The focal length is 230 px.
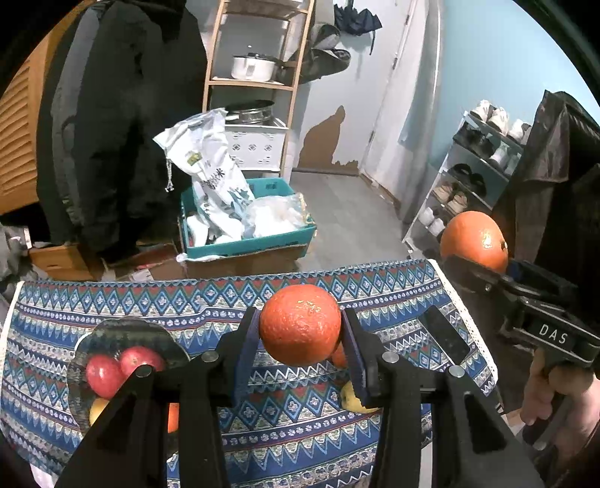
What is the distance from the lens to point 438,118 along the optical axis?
42.70 inches

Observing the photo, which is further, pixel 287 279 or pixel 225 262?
pixel 225 262

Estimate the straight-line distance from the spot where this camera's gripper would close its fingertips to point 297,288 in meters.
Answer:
0.023

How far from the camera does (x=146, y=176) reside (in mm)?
496

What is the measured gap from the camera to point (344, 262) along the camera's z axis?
1091 millimetres

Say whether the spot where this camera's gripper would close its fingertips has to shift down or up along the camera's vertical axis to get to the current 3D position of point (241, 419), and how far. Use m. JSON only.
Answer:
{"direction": "down", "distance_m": 0.192}

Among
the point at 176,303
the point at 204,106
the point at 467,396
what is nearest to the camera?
the point at 467,396

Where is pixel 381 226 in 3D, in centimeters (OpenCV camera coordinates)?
(53.2, -16.8, 140.2)

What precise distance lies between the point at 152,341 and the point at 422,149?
1.627 meters

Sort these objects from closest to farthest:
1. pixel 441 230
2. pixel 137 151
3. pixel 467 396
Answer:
pixel 467 396 < pixel 137 151 < pixel 441 230

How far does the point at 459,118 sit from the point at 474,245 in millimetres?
1445

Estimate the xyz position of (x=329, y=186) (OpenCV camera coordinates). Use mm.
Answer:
(228, -494, 1636)

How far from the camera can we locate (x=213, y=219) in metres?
0.562

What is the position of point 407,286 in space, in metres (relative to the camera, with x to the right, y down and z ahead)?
(0.269, 0.081, 0.519)

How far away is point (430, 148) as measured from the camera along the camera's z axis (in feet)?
3.992

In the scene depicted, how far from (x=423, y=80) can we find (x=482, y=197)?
0.956 metres

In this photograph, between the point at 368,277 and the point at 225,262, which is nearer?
the point at 368,277

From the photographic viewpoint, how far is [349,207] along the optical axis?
1473 millimetres

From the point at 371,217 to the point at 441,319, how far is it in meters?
1.085

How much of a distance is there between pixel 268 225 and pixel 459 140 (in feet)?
3.184

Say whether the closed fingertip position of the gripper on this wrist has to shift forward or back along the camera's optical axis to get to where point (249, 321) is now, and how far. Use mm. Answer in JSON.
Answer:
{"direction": "back", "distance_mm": 30}

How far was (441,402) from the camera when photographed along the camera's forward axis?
54 millimetres

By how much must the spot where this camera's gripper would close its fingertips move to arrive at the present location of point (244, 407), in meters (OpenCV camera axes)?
(-0.075, 0.180, 0.133)

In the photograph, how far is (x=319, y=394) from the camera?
31.7 cm

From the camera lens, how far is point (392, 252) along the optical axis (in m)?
1.234

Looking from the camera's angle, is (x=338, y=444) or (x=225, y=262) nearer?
(x=338, y=444)

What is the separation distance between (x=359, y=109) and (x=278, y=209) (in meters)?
1.385
